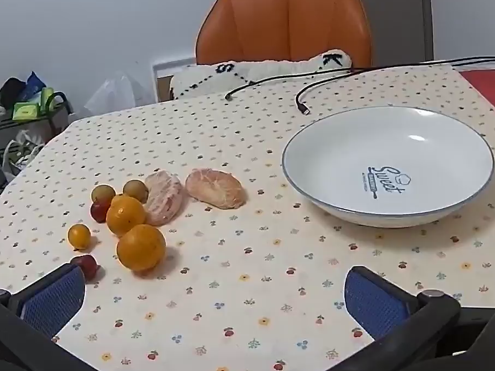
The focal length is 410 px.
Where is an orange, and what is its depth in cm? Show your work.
Location: (141, 247)
Opposite edges: (123, 264), (160, 232)
Apparent size = sqrt((160 - 123)^2 + (264 - 232)^2) = 49 px
Physical size ≈ 4.2 cm
Distance = focal length * physical size / apparent size = 410 * 4.2 / 49 = 35.1 cm
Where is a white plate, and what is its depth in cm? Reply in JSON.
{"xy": [384, 166], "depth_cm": 39.5}
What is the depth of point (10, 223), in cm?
46.3
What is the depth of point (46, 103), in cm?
187.4
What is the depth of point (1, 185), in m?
2.268
